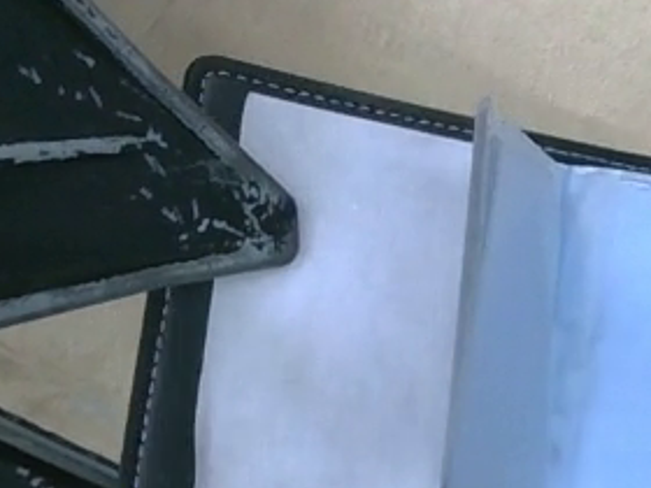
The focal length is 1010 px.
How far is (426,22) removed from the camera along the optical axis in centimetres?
22.2

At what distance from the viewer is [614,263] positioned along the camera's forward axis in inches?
7.82

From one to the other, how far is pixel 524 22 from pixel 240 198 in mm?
76

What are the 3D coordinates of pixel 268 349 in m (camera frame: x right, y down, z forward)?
(-0.011, 0.021, 0.203)

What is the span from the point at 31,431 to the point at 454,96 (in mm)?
140

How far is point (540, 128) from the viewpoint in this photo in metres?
0.22

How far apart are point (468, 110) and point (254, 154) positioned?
0.05 meters

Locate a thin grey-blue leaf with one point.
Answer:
(503,317)

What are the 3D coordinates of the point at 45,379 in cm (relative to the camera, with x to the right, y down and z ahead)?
(-7.0, 3.5, 26.5)

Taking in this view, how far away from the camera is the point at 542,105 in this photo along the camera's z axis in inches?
8.52

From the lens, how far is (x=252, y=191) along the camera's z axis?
18.3 centimetres

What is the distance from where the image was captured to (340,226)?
0.20 meters

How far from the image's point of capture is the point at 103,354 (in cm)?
25.9

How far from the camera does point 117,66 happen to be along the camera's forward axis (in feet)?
0.55
